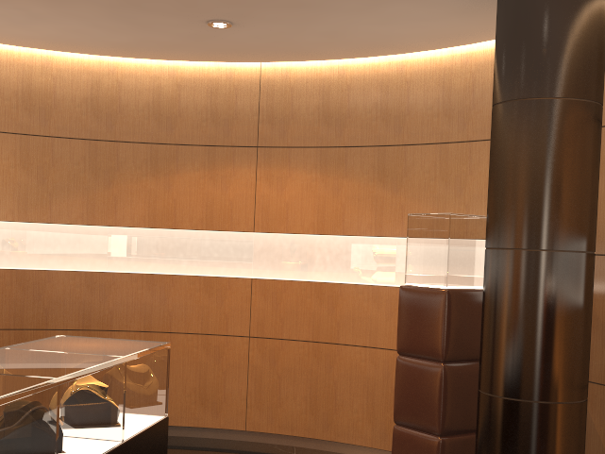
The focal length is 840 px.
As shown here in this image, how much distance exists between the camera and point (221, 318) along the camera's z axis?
24.1 ft

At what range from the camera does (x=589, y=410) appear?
18.0ft

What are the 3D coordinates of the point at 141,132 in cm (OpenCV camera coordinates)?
(-142, -83, 737)

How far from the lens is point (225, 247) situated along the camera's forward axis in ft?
24.2

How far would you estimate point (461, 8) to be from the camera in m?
5.52

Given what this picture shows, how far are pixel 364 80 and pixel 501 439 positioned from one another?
342 cm

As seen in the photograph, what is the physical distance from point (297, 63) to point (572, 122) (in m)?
3.14

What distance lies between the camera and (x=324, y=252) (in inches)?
281

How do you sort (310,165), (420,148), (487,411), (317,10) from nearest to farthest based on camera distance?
(487,411)
(317,10)
(420,148)
(310,165)

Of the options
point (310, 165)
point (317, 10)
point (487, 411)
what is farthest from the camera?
point (310, 165)

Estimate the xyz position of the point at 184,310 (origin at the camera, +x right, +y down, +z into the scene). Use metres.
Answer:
(-1.05, 0.74, 7.35)

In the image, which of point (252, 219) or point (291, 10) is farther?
point (252, 219)

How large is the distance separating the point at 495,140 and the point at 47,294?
13.6 feet

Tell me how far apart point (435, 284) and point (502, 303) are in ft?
2.99

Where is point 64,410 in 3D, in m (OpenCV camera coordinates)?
(-0.86, 0.66, 2.96)

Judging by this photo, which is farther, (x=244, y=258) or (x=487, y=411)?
(x=244, y=258)

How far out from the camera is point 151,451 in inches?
154

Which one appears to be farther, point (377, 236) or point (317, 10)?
point (377, 236)

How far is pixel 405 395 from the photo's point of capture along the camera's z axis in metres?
5.73

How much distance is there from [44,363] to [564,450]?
2918 millimetres

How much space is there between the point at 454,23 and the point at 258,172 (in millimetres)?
2251

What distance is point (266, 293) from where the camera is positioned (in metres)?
7.28

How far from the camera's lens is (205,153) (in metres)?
7.39
